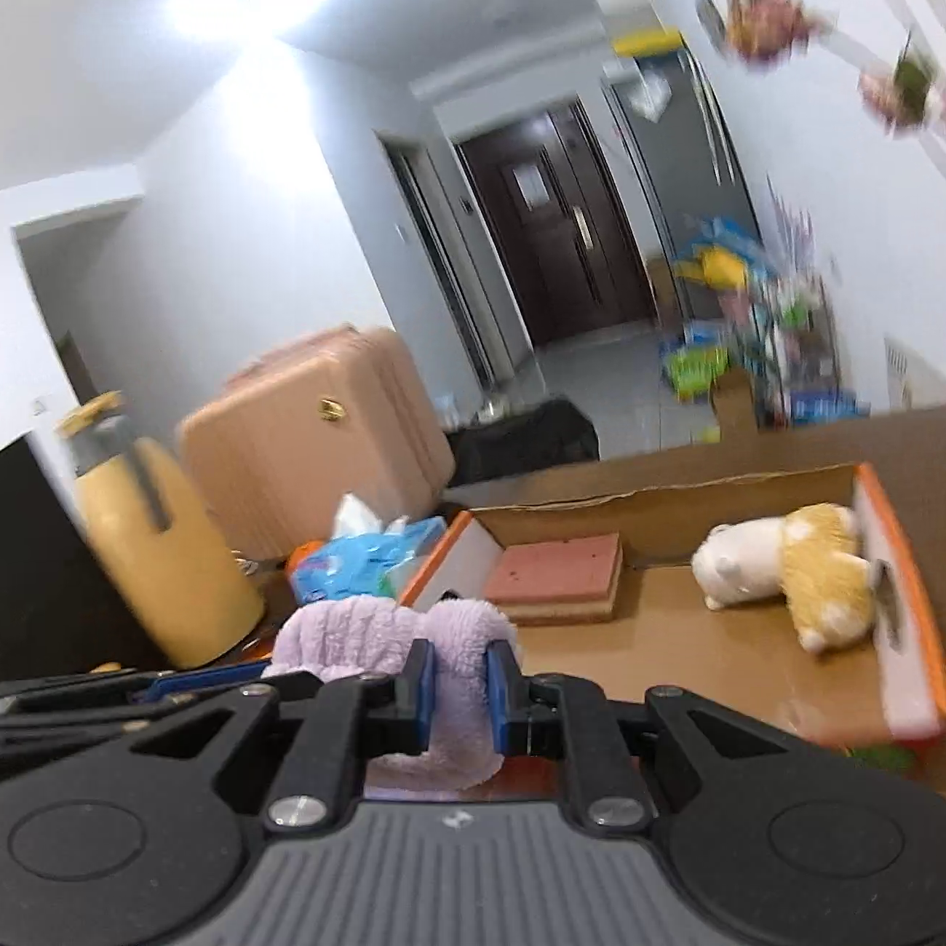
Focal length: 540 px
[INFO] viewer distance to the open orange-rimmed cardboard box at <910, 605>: 20.3 cm
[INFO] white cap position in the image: not visible
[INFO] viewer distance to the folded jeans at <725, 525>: no folded jeans in view
